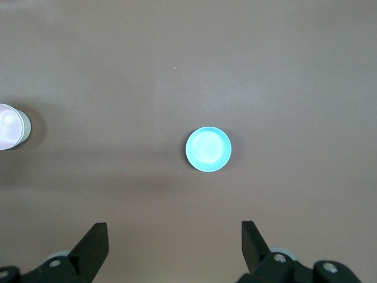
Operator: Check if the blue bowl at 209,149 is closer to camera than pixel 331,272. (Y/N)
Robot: N.
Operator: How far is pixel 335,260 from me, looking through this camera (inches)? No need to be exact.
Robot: 27 in.
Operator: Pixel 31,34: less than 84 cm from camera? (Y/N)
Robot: Y.
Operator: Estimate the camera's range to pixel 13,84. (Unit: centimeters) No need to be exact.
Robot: 63 cm.
